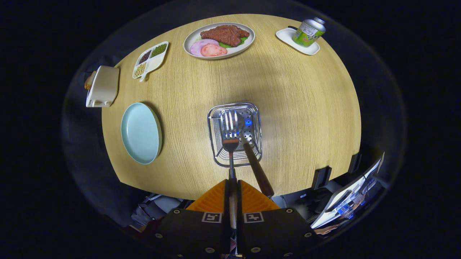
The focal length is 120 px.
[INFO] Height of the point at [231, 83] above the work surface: 0 mm
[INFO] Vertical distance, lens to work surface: 269 mm
